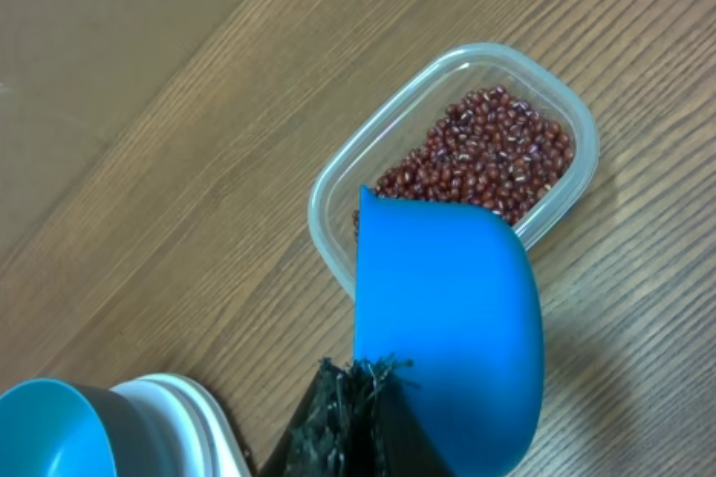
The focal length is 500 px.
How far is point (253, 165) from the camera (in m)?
0.43
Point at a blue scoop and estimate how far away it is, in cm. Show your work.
Pixel: (445, 285)
Endpoints: (355, 334), (543, 340)
Size in the image = √((543 − 355)² + (340 − 334)²) = 188 px
Actual size ≈ 4.3 cm
Distance from the camera = focal length × actual size / size in the image = 500 × 4.3 / 188 = 11.4 cm
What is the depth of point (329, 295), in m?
0.36
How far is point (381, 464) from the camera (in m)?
0.06
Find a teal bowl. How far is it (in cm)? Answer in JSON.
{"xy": [61, 436], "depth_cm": 36.0}
